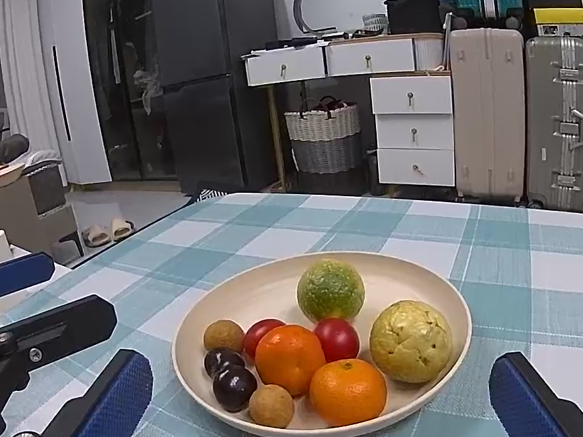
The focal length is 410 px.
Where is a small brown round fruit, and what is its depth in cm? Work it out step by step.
Position in the image: (270, 406)
Edge pixels: (248, 406), (294, 406)
Apparent size = 294 - 248 = 46 px
Actual size ≈ 2.4 cm
Depth = focal length * actual size / apparent size = 410 * 2.4 / 46 = 21.4 cm
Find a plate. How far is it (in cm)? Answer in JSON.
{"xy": [262, 292], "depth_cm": 33.5}
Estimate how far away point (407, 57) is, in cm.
151.3
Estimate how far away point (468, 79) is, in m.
1.434
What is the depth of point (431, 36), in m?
1.474
